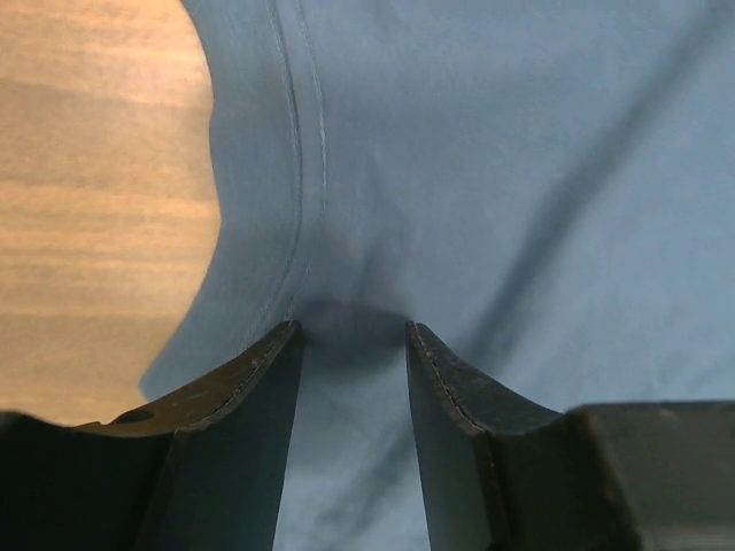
Depth comparison of the point at (267, 342) and the point at (22, 335): the farther is the point at (22, 335).
The range from the camera to the point at (171, 150) is 0.133 m.
Comparing the point at (678, 364) with the point at (449, 209), the nearer to the camera is the point at (449, 209).
From the viewpoint of this photo, the point at (667, 370) is 0.179 m away.
In this image, the depth of the point at (659, 189) is roughly 0.154 m.
Measured in 3D, the distance from the point at (22, 335) to the point at (659, 189) is 0.219 m.
